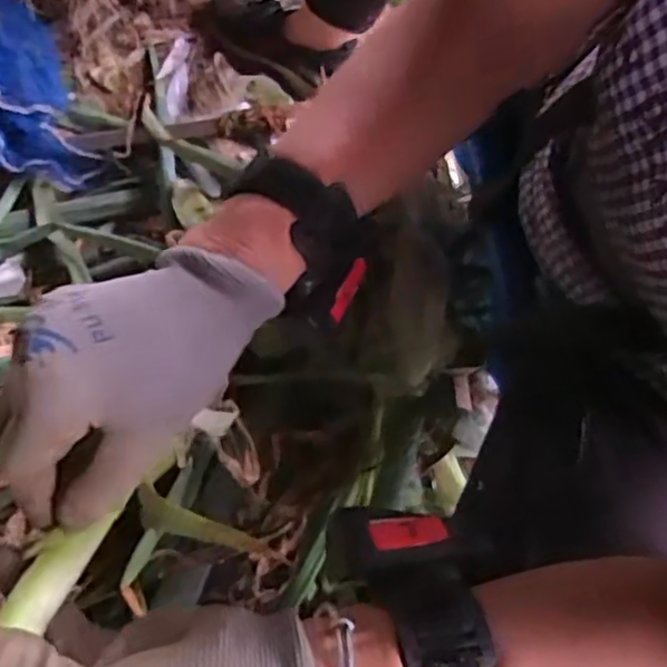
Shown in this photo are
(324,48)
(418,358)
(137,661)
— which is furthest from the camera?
(324,48)

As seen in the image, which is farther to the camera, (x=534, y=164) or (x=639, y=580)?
(x=534, y=164)

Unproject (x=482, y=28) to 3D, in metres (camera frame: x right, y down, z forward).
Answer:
(0.071, -0.145, 0.305)

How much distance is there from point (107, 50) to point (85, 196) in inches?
9.13

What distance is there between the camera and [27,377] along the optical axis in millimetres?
252

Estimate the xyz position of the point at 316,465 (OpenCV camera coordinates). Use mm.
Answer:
(-17, 126, 667)

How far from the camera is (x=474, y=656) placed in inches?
10.49

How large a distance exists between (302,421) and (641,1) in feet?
1.566

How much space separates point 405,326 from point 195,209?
0.921 feet

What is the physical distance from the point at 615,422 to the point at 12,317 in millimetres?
616

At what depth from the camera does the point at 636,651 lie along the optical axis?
272 millimetres

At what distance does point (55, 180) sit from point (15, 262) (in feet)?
0.377

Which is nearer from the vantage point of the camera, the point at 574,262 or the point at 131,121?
the point at 574,262

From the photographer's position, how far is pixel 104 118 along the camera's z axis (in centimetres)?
83.4

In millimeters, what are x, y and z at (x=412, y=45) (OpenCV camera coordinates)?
(37, -138, 307)

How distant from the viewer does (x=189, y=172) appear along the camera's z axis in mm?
827

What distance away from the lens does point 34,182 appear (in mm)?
788

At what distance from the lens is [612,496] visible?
0.383 metres

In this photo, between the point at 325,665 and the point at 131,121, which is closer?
the point at 325,665

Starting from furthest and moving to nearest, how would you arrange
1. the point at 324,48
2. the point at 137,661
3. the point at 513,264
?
1. the point at 324,48
2. the point at 513,264
3. the point at 137,661

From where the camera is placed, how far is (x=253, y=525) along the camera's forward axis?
64.6cm

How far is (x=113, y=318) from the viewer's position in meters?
0.265

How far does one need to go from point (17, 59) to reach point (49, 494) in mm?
711
